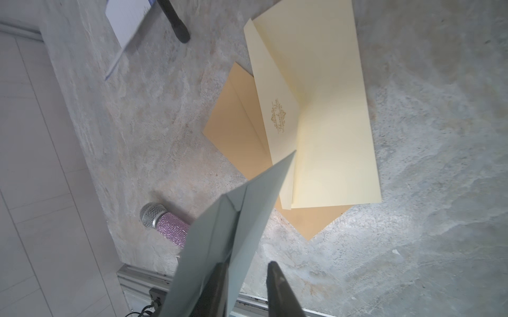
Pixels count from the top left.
Input: how far forward along the tool axis is the glittery pink microphone relative to the finger tips
Answer in cm. Digits only.
Output: 21.0
Input: does the gripper need to shift left to line up with the glittery pink microphone
Return a boolean.
Output: true
